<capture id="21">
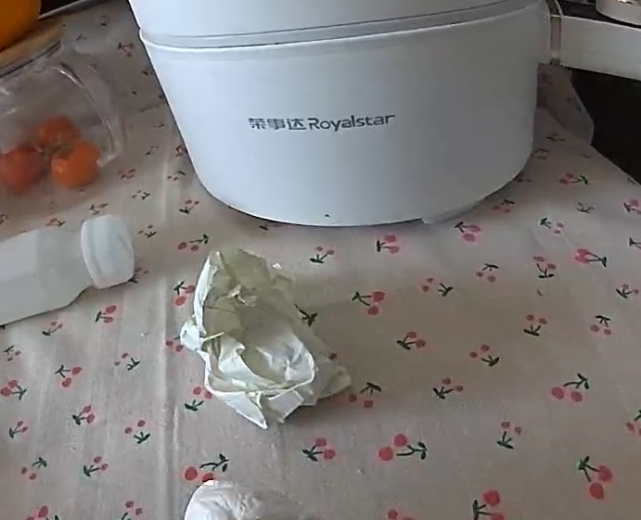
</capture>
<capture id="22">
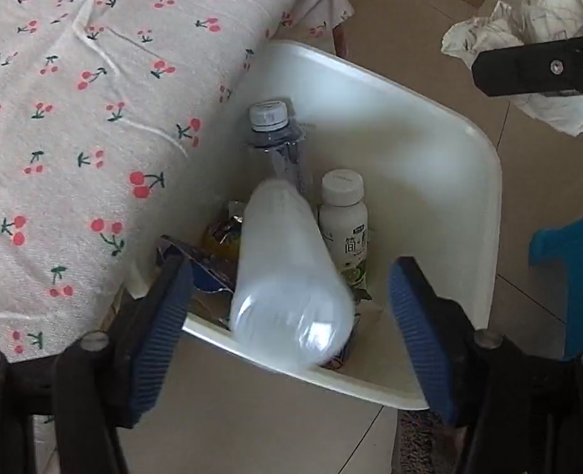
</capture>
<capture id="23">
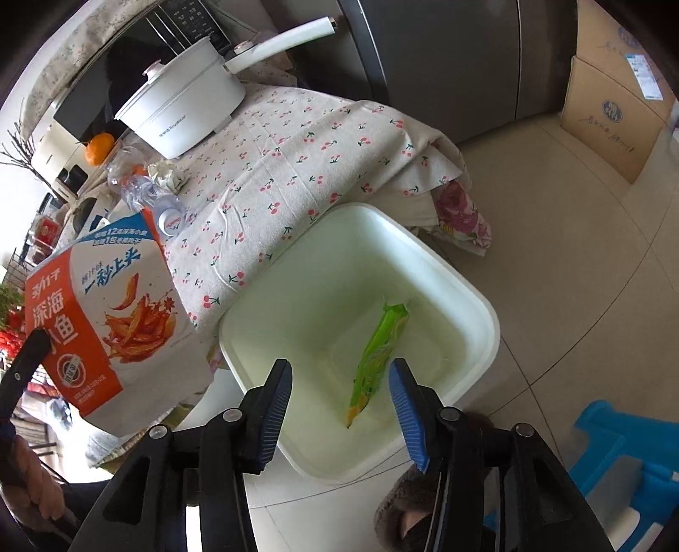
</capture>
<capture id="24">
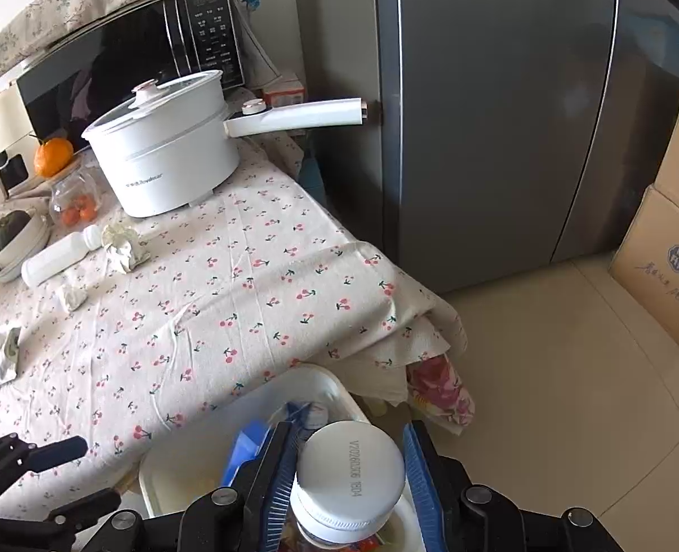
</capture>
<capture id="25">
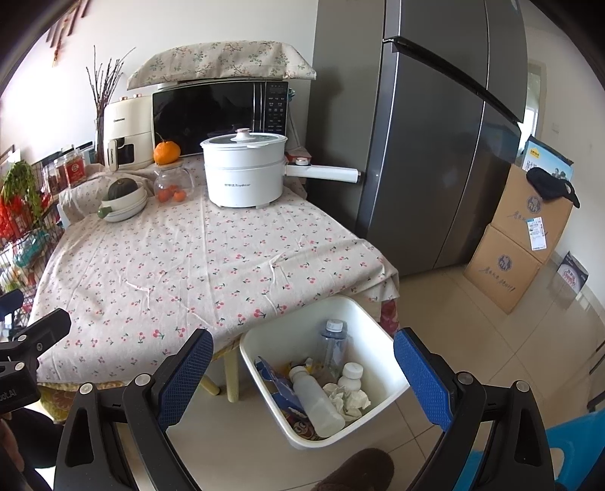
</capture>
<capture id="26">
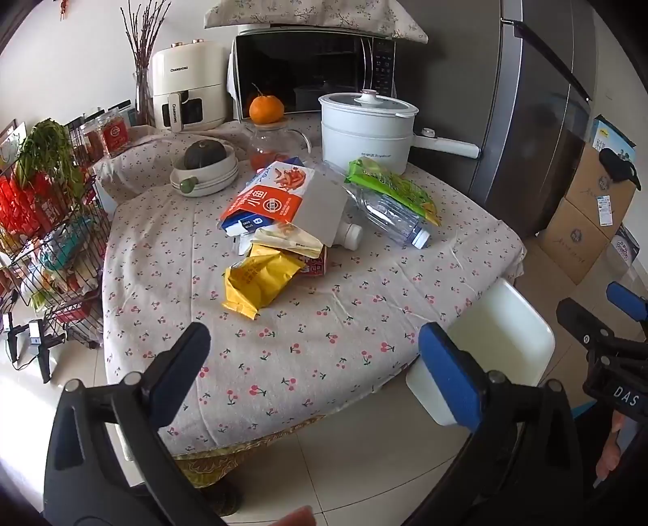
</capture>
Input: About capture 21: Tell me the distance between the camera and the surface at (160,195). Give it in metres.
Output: 0.37 m
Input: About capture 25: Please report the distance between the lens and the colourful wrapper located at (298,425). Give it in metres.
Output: 0.39 m
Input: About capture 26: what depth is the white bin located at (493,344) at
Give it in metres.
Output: 0.43 m
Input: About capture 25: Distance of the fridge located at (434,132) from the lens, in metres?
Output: 0.50 m
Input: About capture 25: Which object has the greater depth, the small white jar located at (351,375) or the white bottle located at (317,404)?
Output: the small white jar
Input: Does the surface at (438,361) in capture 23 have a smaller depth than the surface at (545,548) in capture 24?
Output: no
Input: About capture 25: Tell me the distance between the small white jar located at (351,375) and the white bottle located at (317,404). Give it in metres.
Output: 0.09 m
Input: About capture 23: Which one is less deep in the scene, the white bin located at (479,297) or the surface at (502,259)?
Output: the white bin located at (479,297)
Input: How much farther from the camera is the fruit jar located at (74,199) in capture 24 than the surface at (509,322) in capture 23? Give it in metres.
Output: 0.10 m
